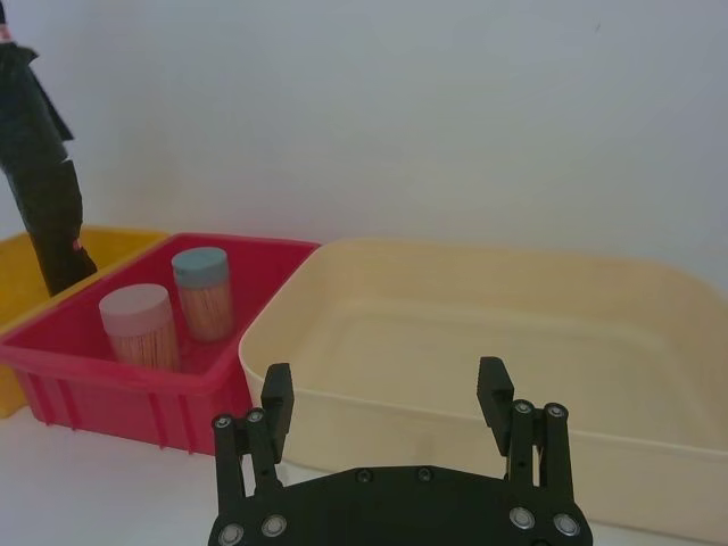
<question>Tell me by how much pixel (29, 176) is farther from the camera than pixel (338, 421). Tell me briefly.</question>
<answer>Just about 15.1 cm.</answer>
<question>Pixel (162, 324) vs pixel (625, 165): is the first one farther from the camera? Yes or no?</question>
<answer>no</answer>
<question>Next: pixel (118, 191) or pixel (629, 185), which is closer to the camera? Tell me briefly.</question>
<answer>Pixel (629, 185), by the look of it.</answer>
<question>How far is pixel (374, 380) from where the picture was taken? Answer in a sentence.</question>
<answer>I'd estimate 38.6 cm.</answer>
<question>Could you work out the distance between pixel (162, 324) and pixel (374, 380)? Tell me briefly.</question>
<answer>About 17.7 cm apart.</answer>
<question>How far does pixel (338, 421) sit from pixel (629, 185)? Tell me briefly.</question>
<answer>Roughly 35.6 cm in a straight line.</answer>
